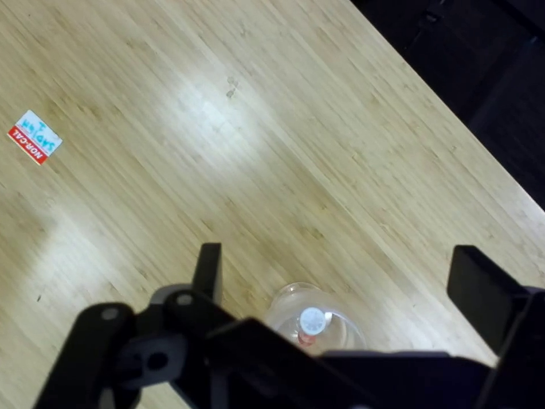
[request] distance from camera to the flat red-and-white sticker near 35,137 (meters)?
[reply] approximately 0.457 m
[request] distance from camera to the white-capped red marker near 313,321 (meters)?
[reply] approximately 0.295 m
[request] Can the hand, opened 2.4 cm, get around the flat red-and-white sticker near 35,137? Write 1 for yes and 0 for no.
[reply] 0
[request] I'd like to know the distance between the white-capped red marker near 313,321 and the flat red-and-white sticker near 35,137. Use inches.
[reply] approximately 14.2 in
